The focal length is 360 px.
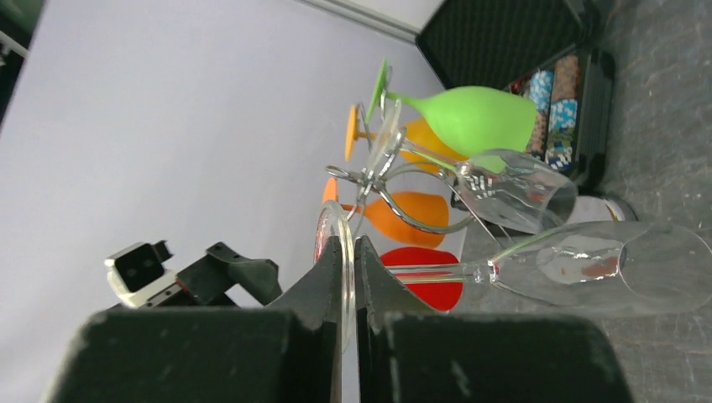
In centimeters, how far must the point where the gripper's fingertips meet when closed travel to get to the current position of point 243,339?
11.7

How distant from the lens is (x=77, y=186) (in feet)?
2.255

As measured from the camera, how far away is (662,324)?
374mm

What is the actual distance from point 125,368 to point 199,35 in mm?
859

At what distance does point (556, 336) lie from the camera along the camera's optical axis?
33 mm

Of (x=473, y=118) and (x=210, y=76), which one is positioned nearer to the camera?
(x=473, y=118)

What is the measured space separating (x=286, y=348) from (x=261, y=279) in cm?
33.4

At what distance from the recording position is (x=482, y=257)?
27.92 inches

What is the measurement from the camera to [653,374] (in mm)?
371

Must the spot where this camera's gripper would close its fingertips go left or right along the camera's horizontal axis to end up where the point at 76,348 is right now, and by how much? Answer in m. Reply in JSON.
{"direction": "left", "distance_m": 0.024}

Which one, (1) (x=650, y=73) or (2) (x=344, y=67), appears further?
(2) (x=344, y=67)

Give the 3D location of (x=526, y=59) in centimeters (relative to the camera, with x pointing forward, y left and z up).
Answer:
(62.1, -29.7, 24.7)

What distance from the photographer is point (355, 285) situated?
0.313ft

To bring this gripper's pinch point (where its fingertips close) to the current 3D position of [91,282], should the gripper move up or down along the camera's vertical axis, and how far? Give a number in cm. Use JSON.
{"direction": "down", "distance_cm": 13.6}

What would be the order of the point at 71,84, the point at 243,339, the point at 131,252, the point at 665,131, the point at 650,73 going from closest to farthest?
the point at 243,339, the point at 131,252, the point at 665,131, the point at 650,73, the point at 71,84

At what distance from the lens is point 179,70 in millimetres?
739

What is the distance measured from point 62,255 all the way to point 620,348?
0.896 m

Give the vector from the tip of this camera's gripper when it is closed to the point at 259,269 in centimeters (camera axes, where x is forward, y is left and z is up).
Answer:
(20.0, 8.9, -4.7)

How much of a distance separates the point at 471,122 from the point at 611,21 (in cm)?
37.2

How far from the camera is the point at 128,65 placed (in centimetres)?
71.6

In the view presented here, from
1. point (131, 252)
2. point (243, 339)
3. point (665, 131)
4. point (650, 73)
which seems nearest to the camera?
point (243, 339)

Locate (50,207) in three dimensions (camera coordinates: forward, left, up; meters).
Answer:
(0.675, 0.570, -0.010)

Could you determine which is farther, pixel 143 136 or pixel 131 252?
pixel 143 136

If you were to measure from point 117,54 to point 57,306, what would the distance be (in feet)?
1.633

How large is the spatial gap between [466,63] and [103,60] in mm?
722

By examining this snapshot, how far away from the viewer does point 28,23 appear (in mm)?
1784

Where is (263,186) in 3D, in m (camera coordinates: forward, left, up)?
(0.773, 0.193, 0.034)
